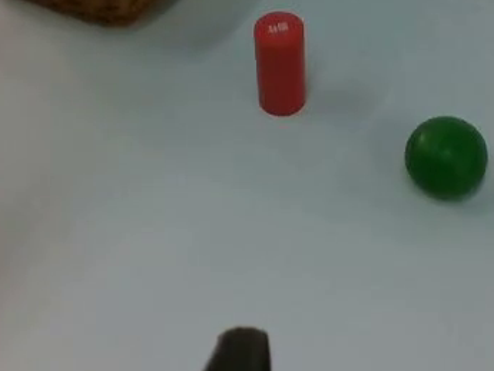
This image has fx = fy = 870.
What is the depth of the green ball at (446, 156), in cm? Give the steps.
Physical size ≈ 4.5 cm
Endpoints: (446, 116), (446, 199)
Apparent size = 199 - 116 = 83 px
Depth = focal length × physical size / apparent size = 870 × 4.5 / 83 = 47.2 cm
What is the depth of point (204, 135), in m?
0.523
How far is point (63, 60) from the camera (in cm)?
57.0
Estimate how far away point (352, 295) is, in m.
0.447
